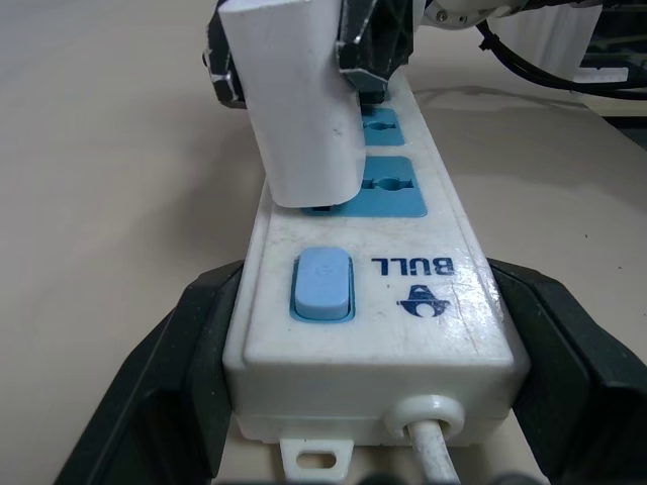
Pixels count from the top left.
[request] How wide do my fingers need to spread to hold the blue switch near (321, 297), in cm? Tell me briefly.
[reply] The blue switch near (321, 297) is roughly 1.2 cm across.
[request] Tell me the distance between the camera and the power strip near (428, 348). [cm] Use a full sentence.
[reply] The power strip near (428, 348) lies at roughly 7.5 cm from the camera.
